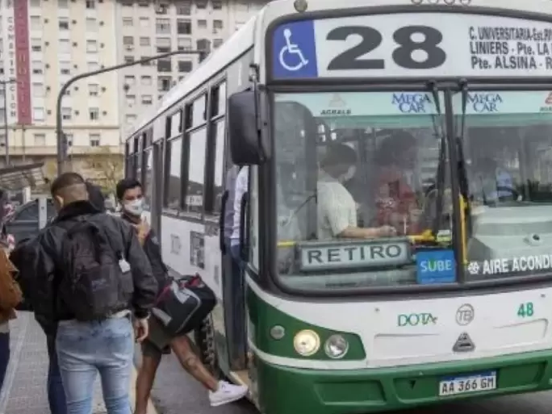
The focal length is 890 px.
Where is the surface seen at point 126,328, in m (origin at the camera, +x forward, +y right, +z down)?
(4.69, -0.78, 0.63)

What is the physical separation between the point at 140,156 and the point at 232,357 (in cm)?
771

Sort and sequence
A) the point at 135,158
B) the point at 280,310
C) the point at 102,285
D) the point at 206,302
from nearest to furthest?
the point at 102,285
the point at 280,310
the point at 206,302
the point at 135,158

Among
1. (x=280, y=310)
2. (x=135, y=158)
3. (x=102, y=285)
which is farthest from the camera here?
(x=135, y=158)

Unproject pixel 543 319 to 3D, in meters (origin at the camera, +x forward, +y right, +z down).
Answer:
(5.53, 1.67, 0.70)

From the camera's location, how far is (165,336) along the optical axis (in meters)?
6.66

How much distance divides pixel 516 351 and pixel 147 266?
7.69ft

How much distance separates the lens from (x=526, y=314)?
5492 mm

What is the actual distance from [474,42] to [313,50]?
3.45 ft

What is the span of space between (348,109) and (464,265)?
1.19 meters

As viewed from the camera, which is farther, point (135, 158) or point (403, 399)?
point (135, 158)

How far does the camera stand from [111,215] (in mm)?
4791

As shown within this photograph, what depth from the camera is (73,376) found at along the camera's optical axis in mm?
4653

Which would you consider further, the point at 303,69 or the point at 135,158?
the point at 135,158

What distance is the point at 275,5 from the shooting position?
550 centimetres

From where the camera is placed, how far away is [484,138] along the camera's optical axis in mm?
5582

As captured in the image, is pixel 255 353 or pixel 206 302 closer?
pixel 255 353

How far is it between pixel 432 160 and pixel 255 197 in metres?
1.11

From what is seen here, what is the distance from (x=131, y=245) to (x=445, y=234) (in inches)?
76.2

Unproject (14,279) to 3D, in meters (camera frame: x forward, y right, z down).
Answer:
(5.24, -1.53, 0.42)

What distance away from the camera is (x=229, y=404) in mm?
7464

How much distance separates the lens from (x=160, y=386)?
8377 mm

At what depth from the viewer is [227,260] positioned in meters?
6.48
